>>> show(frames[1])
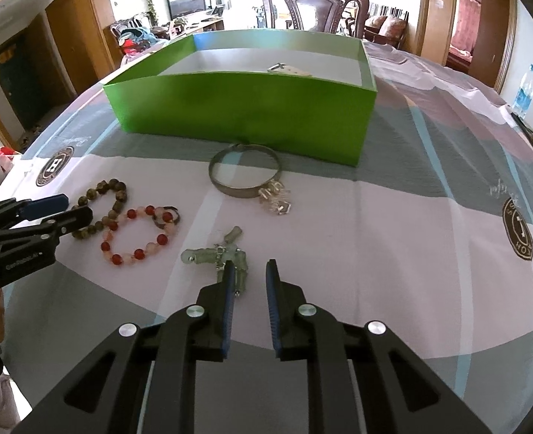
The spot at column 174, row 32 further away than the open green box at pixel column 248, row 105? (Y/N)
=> Y
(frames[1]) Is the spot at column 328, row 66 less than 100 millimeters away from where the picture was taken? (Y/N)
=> N
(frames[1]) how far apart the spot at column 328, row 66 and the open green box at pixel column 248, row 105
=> 197 millimeters
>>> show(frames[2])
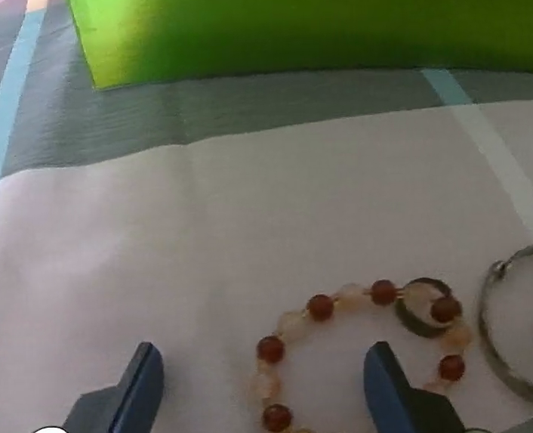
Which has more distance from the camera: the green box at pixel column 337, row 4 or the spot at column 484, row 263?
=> the green box at pixel column 337, row 4
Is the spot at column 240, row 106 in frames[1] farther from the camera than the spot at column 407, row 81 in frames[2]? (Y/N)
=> N
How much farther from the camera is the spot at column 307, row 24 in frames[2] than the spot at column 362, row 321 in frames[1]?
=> 66 millimeters
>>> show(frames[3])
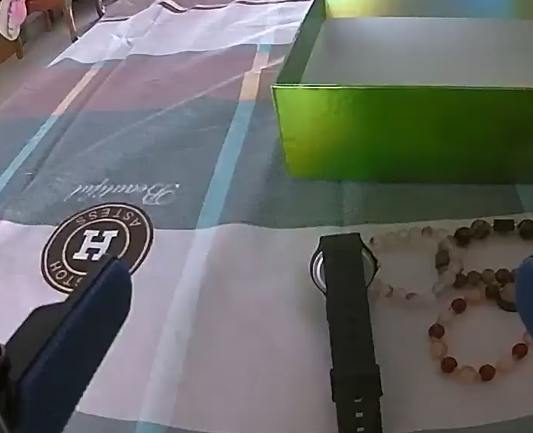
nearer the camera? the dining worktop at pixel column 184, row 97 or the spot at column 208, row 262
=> the spot at column 208, row 262
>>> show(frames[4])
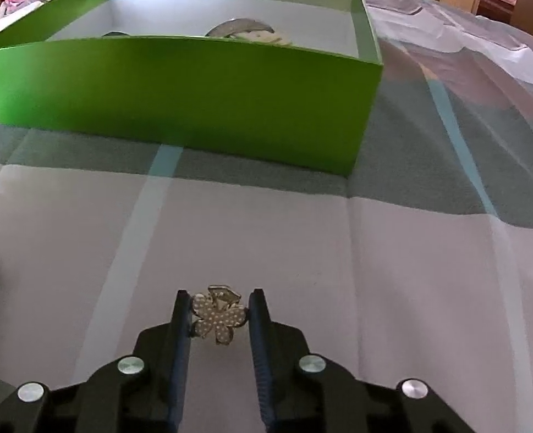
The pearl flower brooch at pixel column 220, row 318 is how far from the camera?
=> 115 millimeters
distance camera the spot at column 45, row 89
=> 174 millimeters
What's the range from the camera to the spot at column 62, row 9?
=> 236 millimeters
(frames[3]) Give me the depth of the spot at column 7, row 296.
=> 272 millimeters
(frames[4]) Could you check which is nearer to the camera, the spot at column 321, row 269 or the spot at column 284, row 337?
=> the spot at column 284, row 337
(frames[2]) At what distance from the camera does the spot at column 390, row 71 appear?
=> 206 millimeters
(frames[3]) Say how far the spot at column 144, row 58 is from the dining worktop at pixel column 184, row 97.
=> 125 millimeters
